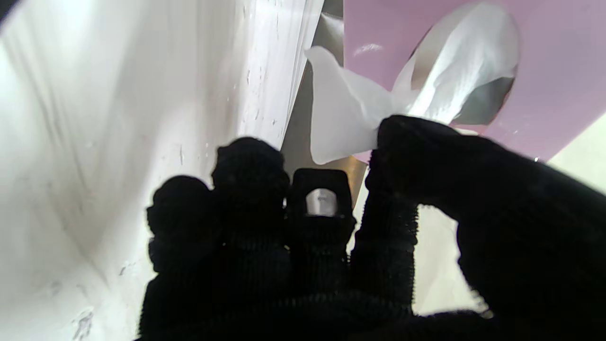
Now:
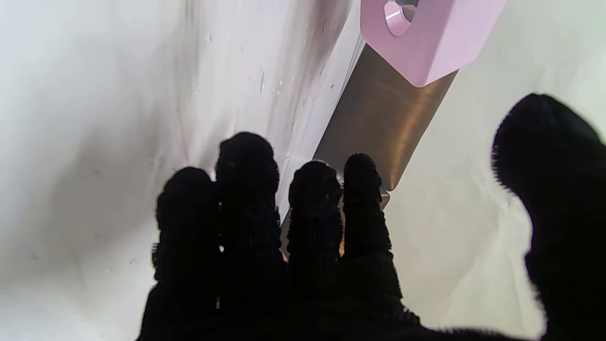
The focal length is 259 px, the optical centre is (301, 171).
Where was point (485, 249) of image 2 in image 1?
[445, 255]
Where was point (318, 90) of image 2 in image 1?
[258, 132]
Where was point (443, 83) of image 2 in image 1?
hidden
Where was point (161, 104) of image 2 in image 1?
[39, 232]
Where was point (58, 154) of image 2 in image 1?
out of view
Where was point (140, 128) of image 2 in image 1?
[15, 267]
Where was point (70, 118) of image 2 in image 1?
out of view
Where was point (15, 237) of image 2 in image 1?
out of view
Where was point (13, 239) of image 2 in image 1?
out of view
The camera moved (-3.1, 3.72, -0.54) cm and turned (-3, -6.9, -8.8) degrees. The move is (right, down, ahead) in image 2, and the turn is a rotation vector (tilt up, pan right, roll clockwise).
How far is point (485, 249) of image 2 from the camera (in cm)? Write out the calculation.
In image 1: (445, 255)
Lens distortion: small
Corrected for the turn = (445, 255) rotated by (3, 6.9, 8.8) degrees = (471, 271)
Disparity in y = 271 − 249 = 22 px
Pixels from centre = 271 − 171 = 100 px
Depth = (focal length × move down − pixels from centre × move ahead) / disparity = (259 × 3.72 − 100 × (-0.54)) / 22 = (963.48 − (-54)) / 22 = 1017.48 / 22 = 46.2 cm
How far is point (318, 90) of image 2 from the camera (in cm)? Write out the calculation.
In image 1: (258, 132)
Lens distortion: small
Corrected for the turn = (258, 132) rotated by (3, 6.9, 8.8) degrees = (297, 115)
Disparity in y = 115 − 90 = 25 px
Pixels from centre = 115 − 171 = -56 px
Depth = (focal length × move down − pixels from centre × move ahead) / disparity = (259 × 3.72 − (-56) × (-0.54)) / 25 = (963.48 − 30.24) / 25 = 933.24 / 25 = 37.3 cm
